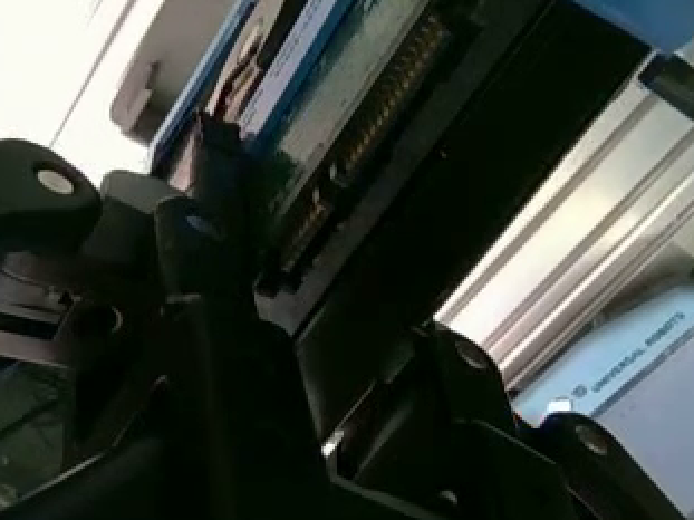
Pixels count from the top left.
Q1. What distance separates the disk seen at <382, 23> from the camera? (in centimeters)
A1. 13.0 centimeters

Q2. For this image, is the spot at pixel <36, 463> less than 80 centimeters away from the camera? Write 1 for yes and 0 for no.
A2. 0

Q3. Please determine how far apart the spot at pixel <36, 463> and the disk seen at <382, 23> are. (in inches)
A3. 70.5 inches

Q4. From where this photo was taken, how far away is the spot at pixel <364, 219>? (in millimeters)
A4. 126 millimeters

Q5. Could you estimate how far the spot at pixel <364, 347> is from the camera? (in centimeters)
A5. 13.1 centimeters

